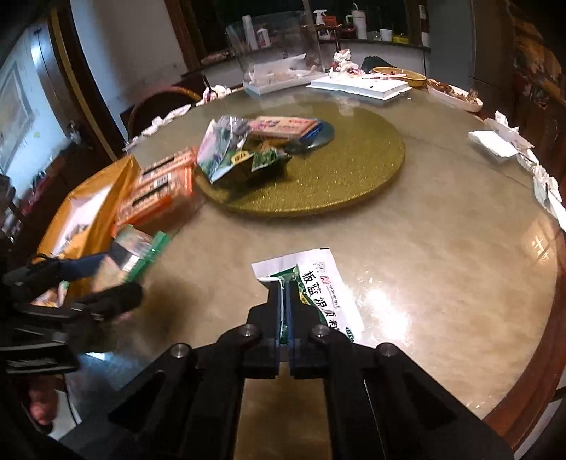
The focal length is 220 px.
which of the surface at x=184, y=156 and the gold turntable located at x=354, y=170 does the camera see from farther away surface at x=184, y=156
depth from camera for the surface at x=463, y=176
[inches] 8.8
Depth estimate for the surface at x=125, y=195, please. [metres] 0.268
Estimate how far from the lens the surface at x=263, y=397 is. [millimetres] 131
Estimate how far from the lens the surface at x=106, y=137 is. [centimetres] 112.4
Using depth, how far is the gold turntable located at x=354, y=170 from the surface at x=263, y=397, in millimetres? 248
